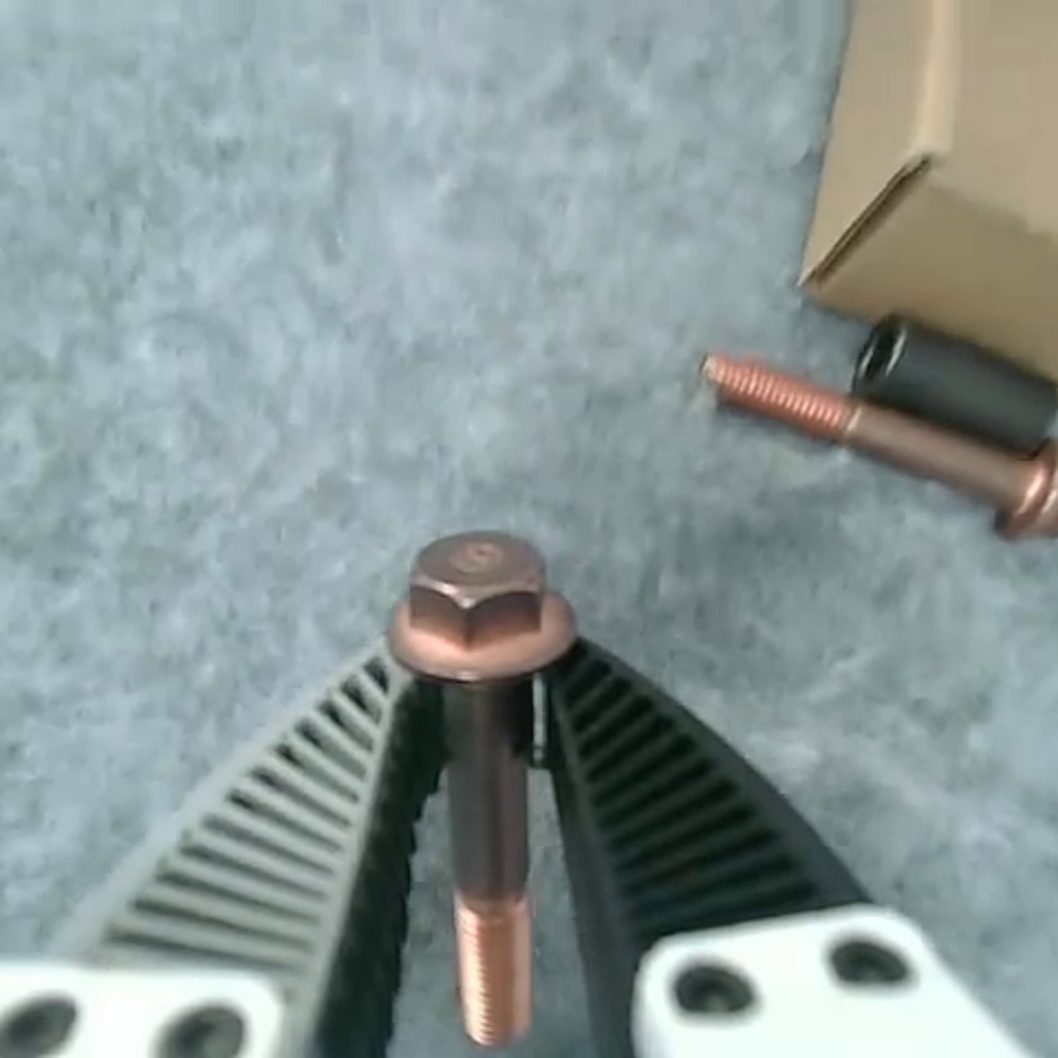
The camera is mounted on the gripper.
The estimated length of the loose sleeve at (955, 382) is 4 cm.
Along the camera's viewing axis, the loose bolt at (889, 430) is 19 cm out.
